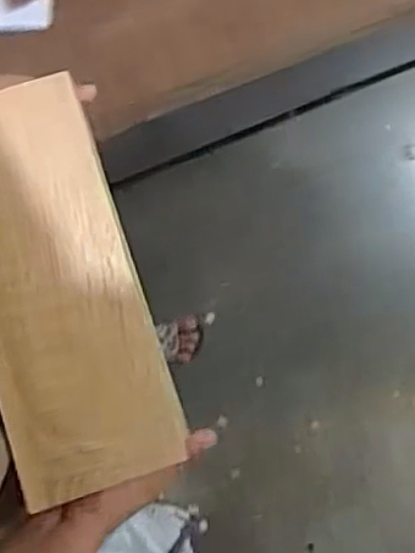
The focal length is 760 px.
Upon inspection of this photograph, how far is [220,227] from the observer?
1.709m

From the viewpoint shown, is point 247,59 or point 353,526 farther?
point 353,526

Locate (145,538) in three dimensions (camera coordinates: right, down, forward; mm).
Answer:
(-119, 503, 1527)

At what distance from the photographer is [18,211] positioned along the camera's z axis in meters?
0.551

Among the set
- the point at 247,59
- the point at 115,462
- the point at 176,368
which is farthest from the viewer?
the point at 176,368

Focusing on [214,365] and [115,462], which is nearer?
[115,462]

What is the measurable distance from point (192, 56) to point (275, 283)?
0.534 meters

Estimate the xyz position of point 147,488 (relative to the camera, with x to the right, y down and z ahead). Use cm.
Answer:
(-4.6, 15.9, 59.2)

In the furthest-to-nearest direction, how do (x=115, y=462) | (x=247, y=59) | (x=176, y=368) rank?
(x=176, y=368) > (x=247, y=59) > (x=115, y=462)

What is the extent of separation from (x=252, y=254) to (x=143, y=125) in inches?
14.74

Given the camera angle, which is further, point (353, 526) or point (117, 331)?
point (353, 526)

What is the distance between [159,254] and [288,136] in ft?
1.330

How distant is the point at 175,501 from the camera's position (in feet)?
5.672

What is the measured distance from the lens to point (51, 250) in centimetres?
54.8

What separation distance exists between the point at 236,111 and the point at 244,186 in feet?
0.616

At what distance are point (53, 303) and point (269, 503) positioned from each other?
1.284 meters

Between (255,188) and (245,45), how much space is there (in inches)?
14.21

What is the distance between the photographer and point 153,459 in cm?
55.3

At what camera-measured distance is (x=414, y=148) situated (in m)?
1.768

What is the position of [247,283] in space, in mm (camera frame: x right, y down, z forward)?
(88, 15, 1692)

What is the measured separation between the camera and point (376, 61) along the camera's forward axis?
5.362 ft

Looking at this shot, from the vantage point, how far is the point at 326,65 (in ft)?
5.290

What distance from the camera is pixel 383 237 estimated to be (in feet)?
5.685
